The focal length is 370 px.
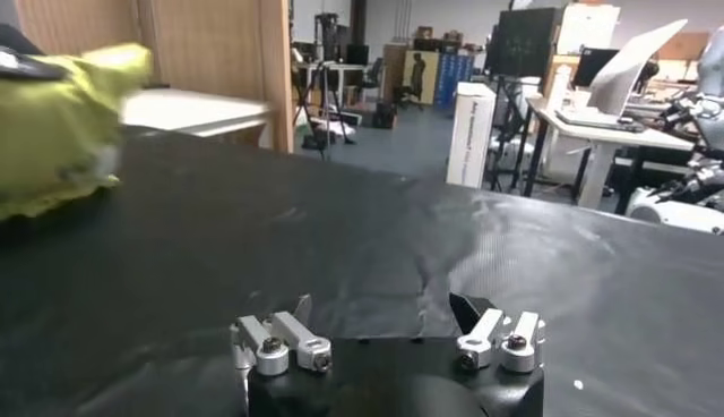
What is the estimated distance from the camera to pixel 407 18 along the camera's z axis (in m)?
5.78

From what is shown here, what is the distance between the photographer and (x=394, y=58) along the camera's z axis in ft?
18.74

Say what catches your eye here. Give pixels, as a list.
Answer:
- shirt (57, 125)

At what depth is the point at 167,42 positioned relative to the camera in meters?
1.61

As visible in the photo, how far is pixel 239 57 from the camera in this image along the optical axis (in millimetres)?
1529

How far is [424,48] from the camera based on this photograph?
5.72m

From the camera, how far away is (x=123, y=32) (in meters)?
1.84
